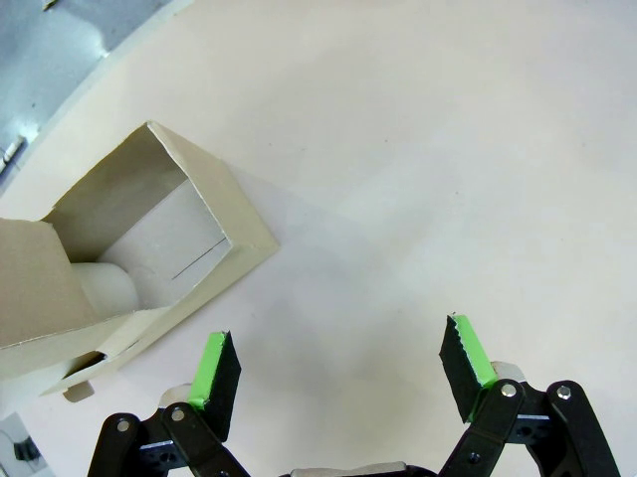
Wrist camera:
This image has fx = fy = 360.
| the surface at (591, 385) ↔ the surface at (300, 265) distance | 9.6 inches |
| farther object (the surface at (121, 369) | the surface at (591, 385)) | the surface at (121, 369) |
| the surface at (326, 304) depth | 9.4 inches |
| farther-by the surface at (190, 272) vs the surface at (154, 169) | 1.6 inches |
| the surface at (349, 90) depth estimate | 9.7 inches |
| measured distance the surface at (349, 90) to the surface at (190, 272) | 7.0 inches |
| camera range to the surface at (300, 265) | 9.6 inches |
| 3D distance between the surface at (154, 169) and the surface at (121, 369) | 6.8 inches |
